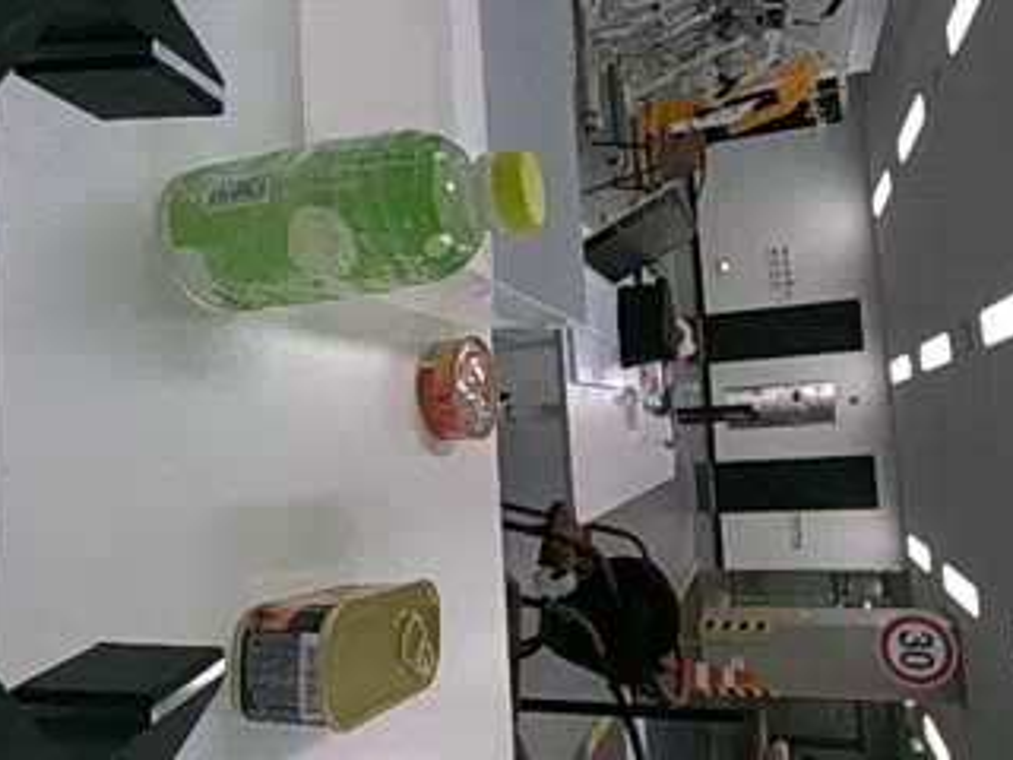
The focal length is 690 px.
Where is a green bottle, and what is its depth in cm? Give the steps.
Pixel: (333, 220)
Edge pixels: (170, 243), (543, 190)
Size in pixels = sqrt((543 - 170)^2 + (243 - 190)^2) = 377 px
Actual size ≈ 15.2 cm
Distance from the camera = focal length * actual size / size in pixels = 690 * 15.2 / 377 = 27.8 cm
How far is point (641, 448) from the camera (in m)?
1.76
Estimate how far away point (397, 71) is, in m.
0.36
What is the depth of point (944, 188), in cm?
595.1
